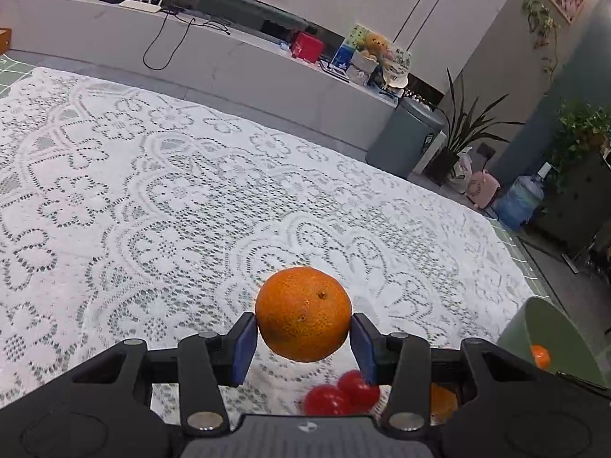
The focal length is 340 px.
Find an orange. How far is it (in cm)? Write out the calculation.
Location: (301, 306)
Endpoints: (288, 358), (317, 270)
Apparent size = √((317 - 288)² + (358 - 270)²) = 93 px
Real size ≈ 4.2 cm
Depth = focal length × real size / apparent size = 340 × 4.2 / 93 = 15.4 cm
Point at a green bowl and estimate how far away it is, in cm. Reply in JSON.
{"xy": [539, 323], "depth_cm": 33.7}
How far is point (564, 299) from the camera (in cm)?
192.0
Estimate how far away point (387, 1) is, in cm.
149.6
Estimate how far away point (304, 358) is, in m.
0.146
